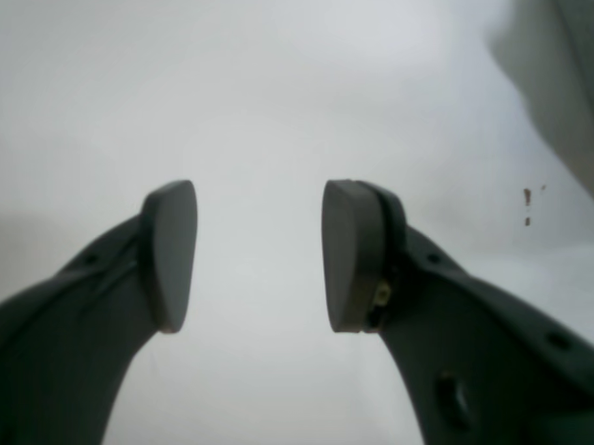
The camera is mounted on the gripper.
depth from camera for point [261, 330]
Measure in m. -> 0.219 m
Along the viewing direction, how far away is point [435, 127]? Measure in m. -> 0.229 m
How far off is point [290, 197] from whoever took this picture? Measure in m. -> 0.224 m
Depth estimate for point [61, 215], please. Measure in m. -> 0.220 m
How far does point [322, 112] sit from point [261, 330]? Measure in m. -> 0.143 m
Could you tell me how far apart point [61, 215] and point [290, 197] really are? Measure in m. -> 0.150 m
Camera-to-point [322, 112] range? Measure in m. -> 0.228 m
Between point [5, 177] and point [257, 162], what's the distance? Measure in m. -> 0.168 m
